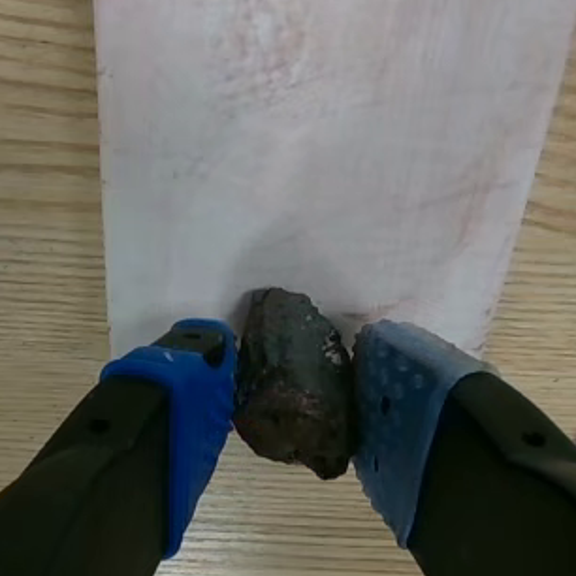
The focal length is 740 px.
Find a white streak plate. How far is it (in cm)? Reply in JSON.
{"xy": [336, 104], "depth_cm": 10.0}
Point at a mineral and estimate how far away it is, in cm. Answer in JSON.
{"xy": [288, 371], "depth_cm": 12.3}
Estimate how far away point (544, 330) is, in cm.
13.1
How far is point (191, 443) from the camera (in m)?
0.118
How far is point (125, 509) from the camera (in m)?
0.096
